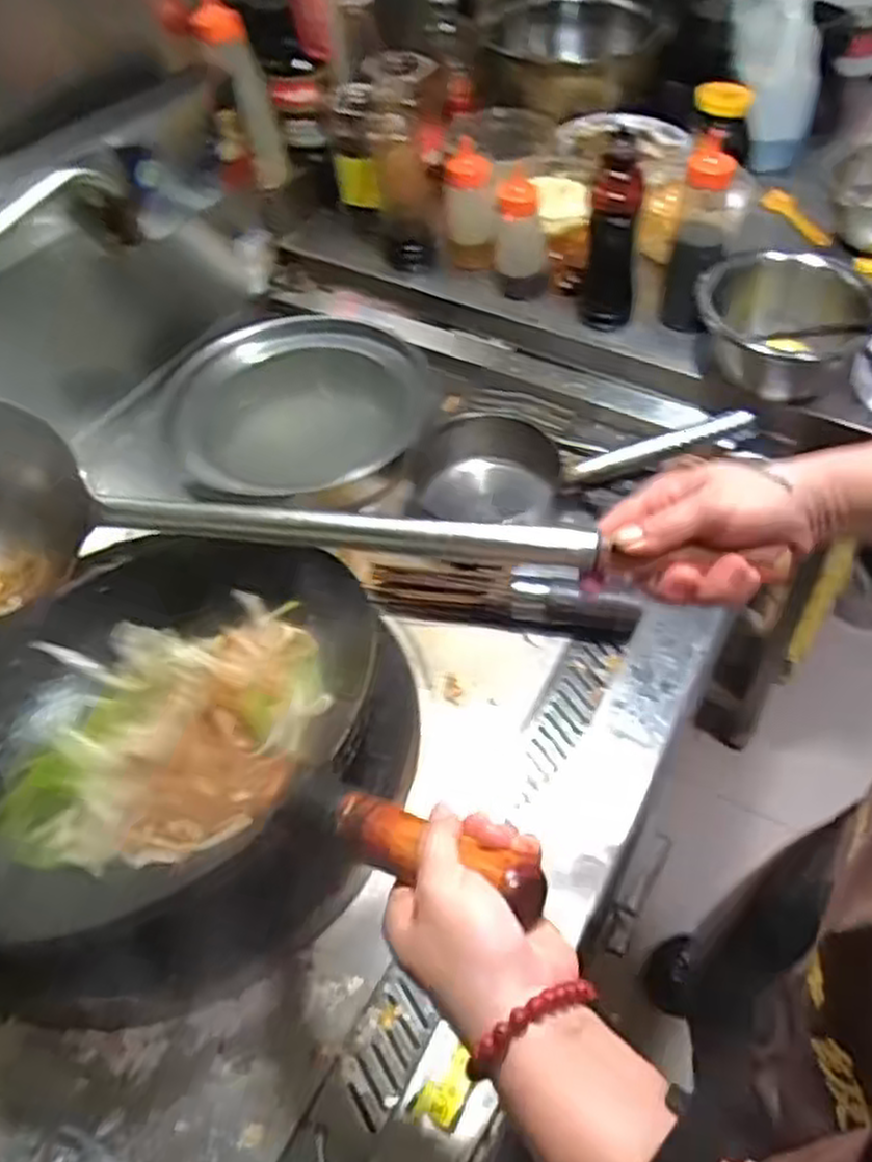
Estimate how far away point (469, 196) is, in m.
0.944
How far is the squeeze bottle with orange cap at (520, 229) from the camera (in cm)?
94.5
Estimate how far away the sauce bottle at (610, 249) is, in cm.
89.5
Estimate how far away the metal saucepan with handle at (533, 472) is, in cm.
89.4
